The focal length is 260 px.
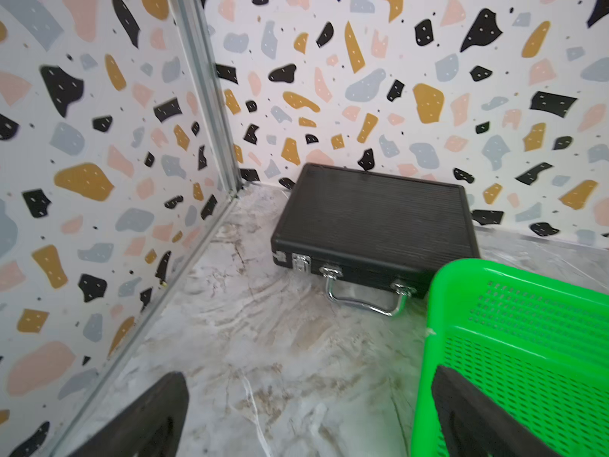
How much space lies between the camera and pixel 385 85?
0.392 m

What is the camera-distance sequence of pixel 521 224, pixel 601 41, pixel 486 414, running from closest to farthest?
pixel 486 414 → pixel 601 41 → pixel 521 224

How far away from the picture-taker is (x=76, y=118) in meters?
0.300

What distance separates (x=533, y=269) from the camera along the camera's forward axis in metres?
0.404

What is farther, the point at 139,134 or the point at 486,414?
the point at 139,134

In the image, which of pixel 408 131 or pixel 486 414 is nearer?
pixel 486 414

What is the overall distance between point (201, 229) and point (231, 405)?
1.130ft

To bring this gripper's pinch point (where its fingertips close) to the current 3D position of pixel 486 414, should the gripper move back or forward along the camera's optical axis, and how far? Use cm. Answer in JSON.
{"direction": "back", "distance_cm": 2.9}

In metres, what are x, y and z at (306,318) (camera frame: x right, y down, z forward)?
(0.003, 0.119, 0.358)

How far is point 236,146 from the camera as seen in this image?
546 millimetres

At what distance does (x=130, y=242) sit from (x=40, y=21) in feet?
0.814

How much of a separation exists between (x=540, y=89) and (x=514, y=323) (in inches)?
11.63

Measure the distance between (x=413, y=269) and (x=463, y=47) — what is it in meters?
0.285

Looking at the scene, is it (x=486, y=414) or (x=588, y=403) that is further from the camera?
(x=588, y=403)

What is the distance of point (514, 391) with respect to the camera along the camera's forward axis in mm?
284

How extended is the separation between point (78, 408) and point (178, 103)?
0.424 m

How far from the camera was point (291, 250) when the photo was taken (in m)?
0.366

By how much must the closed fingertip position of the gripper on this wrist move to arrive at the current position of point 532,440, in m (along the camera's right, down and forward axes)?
(0.051, -0.006, -0.037)

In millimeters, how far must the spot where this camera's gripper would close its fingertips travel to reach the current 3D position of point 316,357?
251

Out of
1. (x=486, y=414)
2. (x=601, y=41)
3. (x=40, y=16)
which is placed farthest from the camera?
(x=601, y=41)

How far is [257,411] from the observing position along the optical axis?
0.288 meters

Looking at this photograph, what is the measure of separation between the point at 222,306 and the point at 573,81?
55.3 cm

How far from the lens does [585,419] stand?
265 mm

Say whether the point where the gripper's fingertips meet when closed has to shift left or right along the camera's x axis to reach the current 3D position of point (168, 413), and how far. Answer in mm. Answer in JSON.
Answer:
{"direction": "left", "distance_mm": 47}

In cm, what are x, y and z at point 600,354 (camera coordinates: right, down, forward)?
(33.2, 13.2, 27.5)

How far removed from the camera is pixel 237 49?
0.420 m

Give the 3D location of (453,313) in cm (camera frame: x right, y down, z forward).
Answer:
(18.8, 10.1, 31.7)
